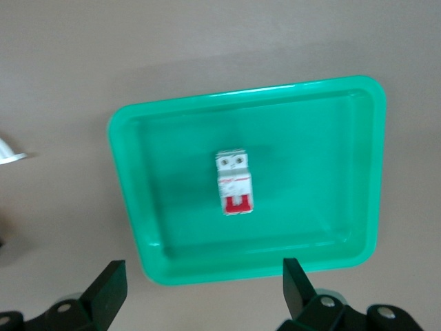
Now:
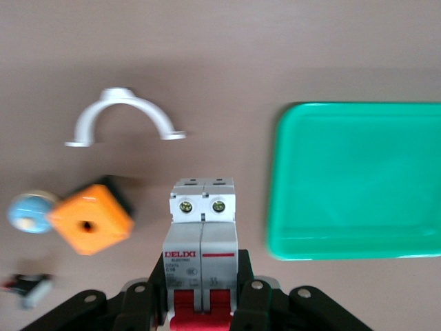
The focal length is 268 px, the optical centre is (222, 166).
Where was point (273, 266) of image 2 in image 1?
[168, 293]
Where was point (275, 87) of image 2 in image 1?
[102, 95]
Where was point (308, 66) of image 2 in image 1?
[130, 68]
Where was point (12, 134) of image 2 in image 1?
out of view
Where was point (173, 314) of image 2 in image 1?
moved
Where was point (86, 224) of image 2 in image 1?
out of view
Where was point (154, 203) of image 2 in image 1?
[18, 233]
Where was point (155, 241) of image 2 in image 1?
[32, 273]
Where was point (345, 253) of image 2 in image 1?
[234, 272]
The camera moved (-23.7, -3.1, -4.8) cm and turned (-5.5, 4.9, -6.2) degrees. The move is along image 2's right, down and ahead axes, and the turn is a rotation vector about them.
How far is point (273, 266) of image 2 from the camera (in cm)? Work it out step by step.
Same point in image 1: (168, 293)
Lens distortion: small
With the camera's turn undone = (168, 293) rotated by (5.5, -4.9, 6.2) degrees = (134, 258)
Parallax in x = 134 - 273 = -139 px
Pixels from centre = 134 - 222 = -88 px
Depth = (focal length * move right - pixels from centre * move ahead) / parallax = (268 * (-23.7) - (-88) * (-4.8)) / (-139) = (-6351.6 - 422.4) / (-139) = -6774 / (-139) = 48.7 cm
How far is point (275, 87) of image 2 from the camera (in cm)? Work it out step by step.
Same point in image 1: (102, 95)
Lens distortion: small
With the camera's turn undone = (102, 95) rotated by (5.5, -4.9, 6.2) degrees = (79, 48)
Parallax in x = 79 - 275 = -196 px
Pixels from centre = 79 - 222 = -143 px
Depth = (focal length * move right - pixels from centre * move ahead) / parallax = (268 * (-23.7) - (-143) * (-4.8)) / (-196) = (-6351.6 - 686.4) / (-196) = -7038 / (-196) = 35.9 cm
